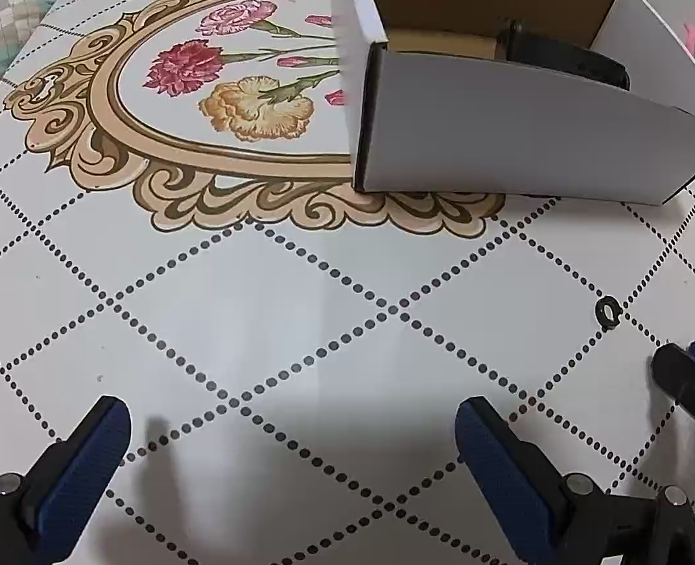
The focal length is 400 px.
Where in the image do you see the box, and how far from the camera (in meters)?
[513, 154], 0.133 meters

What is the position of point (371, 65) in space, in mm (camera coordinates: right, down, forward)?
(8, -57, 94)

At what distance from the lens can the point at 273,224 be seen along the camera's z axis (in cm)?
14.8

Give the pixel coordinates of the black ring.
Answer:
[607,310]

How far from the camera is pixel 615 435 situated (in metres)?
0.129

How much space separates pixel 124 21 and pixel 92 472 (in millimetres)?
271

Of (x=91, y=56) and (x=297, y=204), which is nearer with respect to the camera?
(x=297, y=204)

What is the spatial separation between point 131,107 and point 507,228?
187 mm

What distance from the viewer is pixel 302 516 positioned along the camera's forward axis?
0.374 ft

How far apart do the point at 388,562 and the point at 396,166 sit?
5.45 inches

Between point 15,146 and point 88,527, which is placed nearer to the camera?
point 88,527

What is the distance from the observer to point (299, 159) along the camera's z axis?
15.9cm

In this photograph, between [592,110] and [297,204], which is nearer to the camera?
[592,110]

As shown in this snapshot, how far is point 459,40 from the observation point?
7.58 inches

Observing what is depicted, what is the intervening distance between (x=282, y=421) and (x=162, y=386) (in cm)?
4.4

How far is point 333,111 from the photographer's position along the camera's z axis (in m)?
0.169

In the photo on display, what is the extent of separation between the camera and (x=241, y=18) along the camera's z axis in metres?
0.194

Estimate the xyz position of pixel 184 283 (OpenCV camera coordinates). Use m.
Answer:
(-0.060, 0.000, 0.137)

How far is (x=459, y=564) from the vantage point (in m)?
0.111
